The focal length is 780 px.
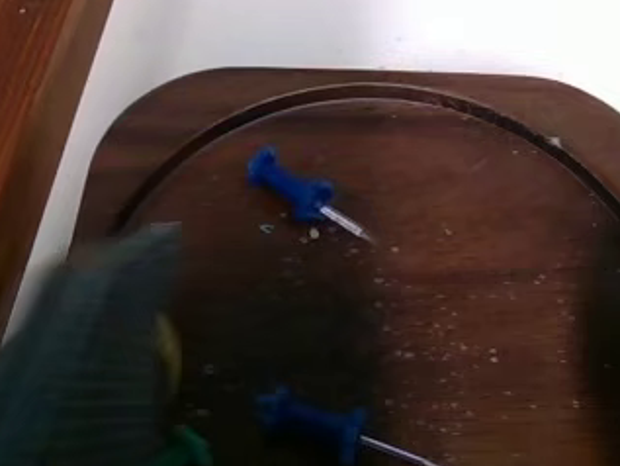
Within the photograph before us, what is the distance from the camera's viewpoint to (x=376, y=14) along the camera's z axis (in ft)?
0.550

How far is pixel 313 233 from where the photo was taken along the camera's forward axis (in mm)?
133

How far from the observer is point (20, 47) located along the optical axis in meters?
0.134

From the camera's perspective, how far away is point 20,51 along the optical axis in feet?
0.437

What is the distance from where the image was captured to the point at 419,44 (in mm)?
166

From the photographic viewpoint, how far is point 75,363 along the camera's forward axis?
68 mm

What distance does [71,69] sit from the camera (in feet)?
0.462

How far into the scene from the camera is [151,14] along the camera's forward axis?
15.8 cm

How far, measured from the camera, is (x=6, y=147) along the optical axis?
0.123 metres
